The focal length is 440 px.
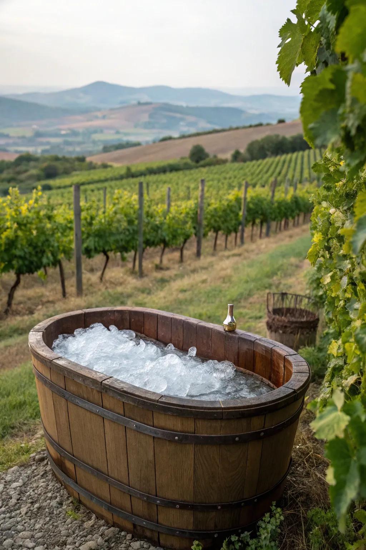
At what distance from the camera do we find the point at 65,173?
184ft

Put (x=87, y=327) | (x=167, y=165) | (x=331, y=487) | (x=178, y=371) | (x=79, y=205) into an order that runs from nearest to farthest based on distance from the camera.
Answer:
(x=331, y=487) → (x=178, y=371) → (x=87, y=327) → (x=79, y=205) → (x=167, y=165)

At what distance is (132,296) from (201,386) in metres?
5.83

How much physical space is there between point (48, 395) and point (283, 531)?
178 cm

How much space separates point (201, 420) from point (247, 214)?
15.3m

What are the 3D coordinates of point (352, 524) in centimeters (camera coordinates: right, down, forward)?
(99, 145, 254)

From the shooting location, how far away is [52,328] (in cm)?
374

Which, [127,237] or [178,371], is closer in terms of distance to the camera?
[178,371]

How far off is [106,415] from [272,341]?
54.1 inches

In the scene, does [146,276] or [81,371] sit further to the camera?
[146,276]

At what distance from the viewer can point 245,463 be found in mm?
2451

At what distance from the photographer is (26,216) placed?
8312 mm

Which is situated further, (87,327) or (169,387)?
(87,327)

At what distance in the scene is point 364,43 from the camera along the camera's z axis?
94cm

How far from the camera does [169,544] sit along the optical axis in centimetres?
265

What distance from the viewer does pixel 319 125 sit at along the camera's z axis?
1.04m

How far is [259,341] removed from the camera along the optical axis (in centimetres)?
332

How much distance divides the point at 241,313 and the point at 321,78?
641 centimetres

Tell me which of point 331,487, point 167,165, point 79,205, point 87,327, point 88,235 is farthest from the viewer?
point 167,165

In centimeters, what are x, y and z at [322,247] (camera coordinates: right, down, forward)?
(91, -18, 284)

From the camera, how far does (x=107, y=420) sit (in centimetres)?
262

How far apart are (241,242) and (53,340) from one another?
42.5 ft

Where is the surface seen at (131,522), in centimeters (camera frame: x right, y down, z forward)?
(-32, 155, 273)
